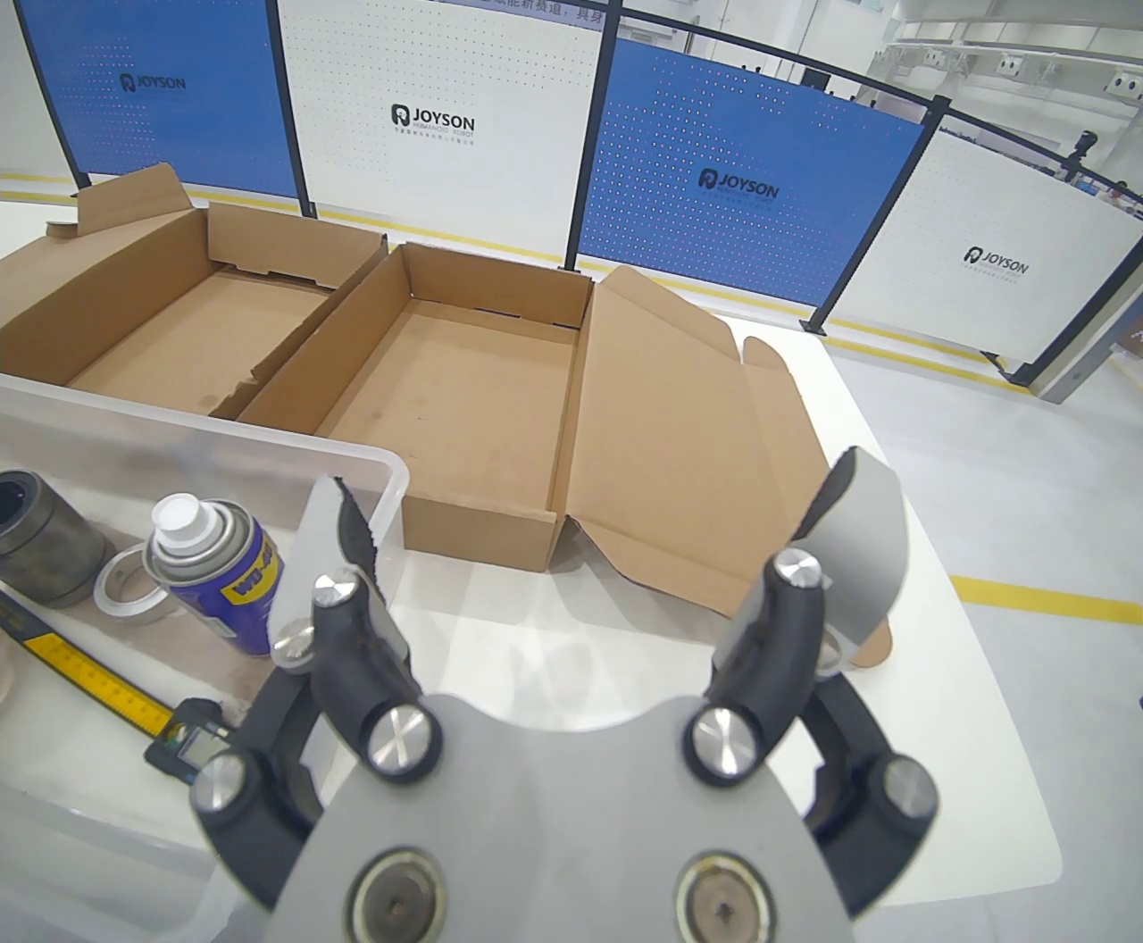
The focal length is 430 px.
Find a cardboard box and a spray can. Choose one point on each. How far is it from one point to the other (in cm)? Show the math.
Cardboard box: pixel (529, 397), depth ≈ 41.4 cm
Spray can: pixel (208, 551), depth ≈ 16.8 cm
Difference in the image plane ≈ 14.5 cm
Depth difference = 41.4 - 16.8 = 24.6 cm
Distance = √(difference in the image plane² + depth difference²) = √(14.5² + 24.6²) = 28.6 cm
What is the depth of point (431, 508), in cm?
25.6
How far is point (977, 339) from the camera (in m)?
2.367
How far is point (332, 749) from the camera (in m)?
0.198
